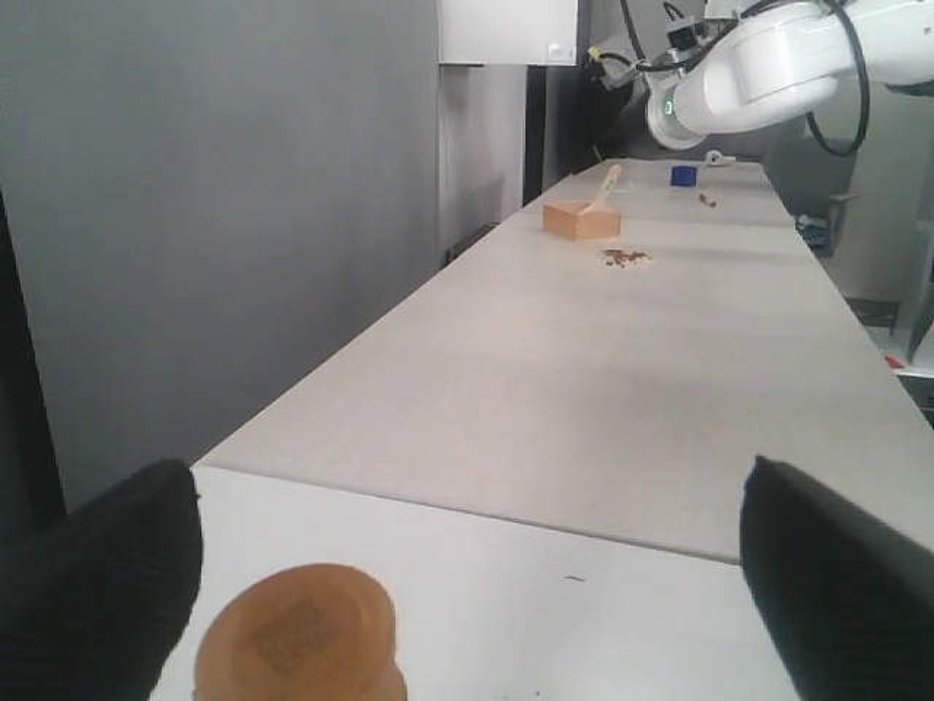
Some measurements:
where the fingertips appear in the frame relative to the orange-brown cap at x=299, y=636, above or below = above
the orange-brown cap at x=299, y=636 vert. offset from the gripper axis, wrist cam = down: 3.6 cm
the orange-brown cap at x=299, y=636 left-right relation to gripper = left
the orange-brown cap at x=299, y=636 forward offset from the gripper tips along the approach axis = 1.0 cm
